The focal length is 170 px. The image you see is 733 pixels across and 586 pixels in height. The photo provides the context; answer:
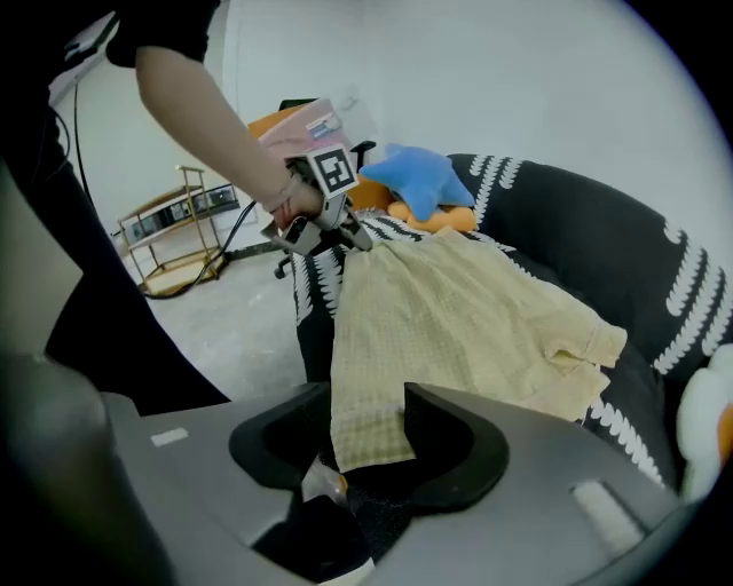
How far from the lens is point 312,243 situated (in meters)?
0.238

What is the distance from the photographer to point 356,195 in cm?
55.4

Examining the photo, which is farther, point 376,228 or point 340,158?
point 376,228

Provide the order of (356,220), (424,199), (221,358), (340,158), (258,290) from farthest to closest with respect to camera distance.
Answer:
(258,290) → (221,358) → (424,199) → (356,220) → (340,158)

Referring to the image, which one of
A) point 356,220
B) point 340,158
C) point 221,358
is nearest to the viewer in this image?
point 340,158

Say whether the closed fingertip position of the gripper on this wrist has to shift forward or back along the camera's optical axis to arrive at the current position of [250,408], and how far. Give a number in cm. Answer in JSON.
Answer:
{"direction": "back", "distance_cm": 4.6}

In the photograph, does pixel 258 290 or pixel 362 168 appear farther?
pixel 258 290

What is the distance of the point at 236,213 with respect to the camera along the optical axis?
3.590ft

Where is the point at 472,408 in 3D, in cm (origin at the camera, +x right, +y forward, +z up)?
(4.8, 6.2, -5.1)

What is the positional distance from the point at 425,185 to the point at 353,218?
30.9 cm

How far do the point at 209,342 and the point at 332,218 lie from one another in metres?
0.898

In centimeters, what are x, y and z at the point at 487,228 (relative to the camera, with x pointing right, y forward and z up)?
(38.2, 45.8, 20.7)

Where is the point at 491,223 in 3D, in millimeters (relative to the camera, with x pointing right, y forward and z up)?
(388, 441, 217)

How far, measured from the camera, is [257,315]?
79.6cm

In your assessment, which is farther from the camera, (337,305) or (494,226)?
(494,226)

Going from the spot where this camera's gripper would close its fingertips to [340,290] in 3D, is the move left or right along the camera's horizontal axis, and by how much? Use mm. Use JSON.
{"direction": "left", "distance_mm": 29}

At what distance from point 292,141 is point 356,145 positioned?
0.337 m

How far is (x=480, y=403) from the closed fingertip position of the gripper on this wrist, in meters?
0.074

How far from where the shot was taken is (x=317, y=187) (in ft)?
0.656

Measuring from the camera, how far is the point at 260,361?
61.0 cm

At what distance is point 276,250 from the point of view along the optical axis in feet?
4.537

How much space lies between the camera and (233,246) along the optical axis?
4.028 ft

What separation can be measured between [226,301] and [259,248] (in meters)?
0.639

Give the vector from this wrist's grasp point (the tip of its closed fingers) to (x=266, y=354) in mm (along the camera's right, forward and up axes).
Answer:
(-405, 528, -196)

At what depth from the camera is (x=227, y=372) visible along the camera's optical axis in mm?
553

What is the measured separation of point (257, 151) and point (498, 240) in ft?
1.940

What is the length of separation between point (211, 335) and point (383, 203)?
3.294 ft
